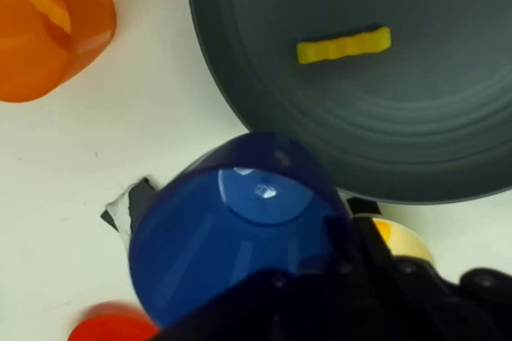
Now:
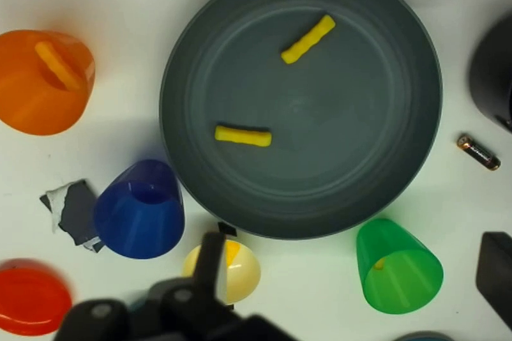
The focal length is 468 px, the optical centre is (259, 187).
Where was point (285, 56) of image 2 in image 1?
out of view
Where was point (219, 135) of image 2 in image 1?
[305, 55]
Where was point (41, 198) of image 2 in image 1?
[103, 215]
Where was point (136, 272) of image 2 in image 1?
hidden
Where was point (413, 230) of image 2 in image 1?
out of view
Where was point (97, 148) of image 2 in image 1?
[151, 128]
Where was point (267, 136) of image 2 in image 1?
[384, 34]
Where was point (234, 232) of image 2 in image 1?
[376, 209]
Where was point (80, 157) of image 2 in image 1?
[133, 147]
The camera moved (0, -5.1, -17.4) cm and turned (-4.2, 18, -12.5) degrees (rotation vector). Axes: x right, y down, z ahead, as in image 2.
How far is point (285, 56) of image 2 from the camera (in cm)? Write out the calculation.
Match in image 1: out of view, so can't triangulate
Depth by eye ≈ 42.0 cm
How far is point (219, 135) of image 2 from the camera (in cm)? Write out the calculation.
Match in image 1: (305, 55)
Lens distortion: small
Without the rotation = (305, 55) rotated by (4.2, -18, 12.5) degrees = (189, 13)
Disparity in y = 13 - 135 = -122 px
Pixels from centre = 13 - 187 = -174 px
Depth = (focal length × move down - pixels from centre × move ahead) / disparity = (468 × (-5.1) - (-174) × (-17.4)) / (-122) = (-2386.8 - 3027.6) / (-122) = -5414.4 / (-122) = 44.4 cm
